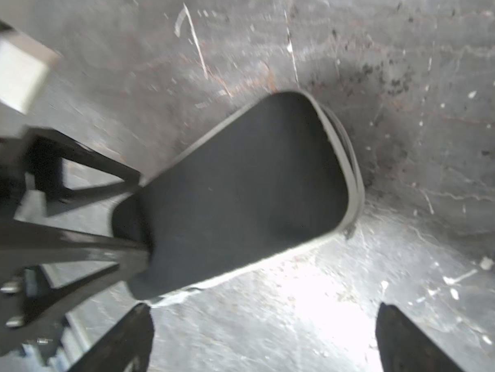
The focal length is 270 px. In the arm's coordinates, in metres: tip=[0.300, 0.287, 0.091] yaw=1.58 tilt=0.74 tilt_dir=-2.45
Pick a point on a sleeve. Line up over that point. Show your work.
Sleeve: pixel (243, 189)
Where the gripper would land: (337, 261)
Error right in the picture ≈ -0.033 m
Error up in the picture ≈ 0.040 m
Picture right, in the arm's axes = (cos(yaw), sin(yaw)) = (cos(1.58), sin(1.58)) = (-0.009, 1.000)
Picture up, in the arm's axes = (-sin(yaw), cos(yaw)) = (-1.000, -0.009)
Move = error right × picture right + error up × picture up = -0.033 × (-0.009, 1.000) + 0.040 × (-1.000, -0.009) = (-0.040, -0.033) m
Goal = tip + move = (0.300, 0.287) + (-0.040, -0.033) = (0.260, 0.254) m
Length of the move = √((-0.040)² + (-0.033)²) = 0.052 m
Lined up already (within 0.02 m)? 0.052 ≥ 0.02, so no
